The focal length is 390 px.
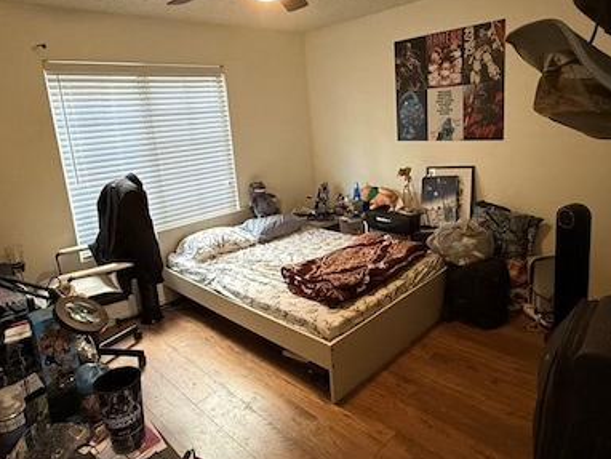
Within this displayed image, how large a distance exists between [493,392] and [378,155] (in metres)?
2.24

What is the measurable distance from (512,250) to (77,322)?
2789 mm

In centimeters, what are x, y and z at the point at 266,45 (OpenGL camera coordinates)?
(-38, 182, -371)

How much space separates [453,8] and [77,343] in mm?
3220

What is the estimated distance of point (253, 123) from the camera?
3.75 meters

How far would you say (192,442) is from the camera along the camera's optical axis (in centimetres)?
205

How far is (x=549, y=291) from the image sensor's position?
9.06 ft

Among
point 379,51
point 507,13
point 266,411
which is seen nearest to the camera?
point 266,411

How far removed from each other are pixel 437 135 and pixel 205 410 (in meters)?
2.65

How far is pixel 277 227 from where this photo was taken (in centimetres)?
353

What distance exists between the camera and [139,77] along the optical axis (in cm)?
304

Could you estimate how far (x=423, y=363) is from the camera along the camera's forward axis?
247 cm

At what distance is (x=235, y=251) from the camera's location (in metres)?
3.34

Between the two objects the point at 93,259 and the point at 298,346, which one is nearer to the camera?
the point at 298,346

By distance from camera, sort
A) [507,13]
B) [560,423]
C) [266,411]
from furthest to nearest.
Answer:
[507,13]
[266,411]
[560,423]

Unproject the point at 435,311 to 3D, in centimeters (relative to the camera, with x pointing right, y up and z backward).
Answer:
(92, -56, -285)

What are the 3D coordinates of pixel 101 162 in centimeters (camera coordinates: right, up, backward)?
(-157, 53, -300)

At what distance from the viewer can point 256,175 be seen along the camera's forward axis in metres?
3.87

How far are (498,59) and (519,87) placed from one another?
10.1 inches

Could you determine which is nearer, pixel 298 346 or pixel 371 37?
pixel 298 346

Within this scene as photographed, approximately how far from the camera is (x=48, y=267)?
2872 mm

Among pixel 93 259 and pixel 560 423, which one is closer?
pixel 560 423

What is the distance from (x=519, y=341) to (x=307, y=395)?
1416mm
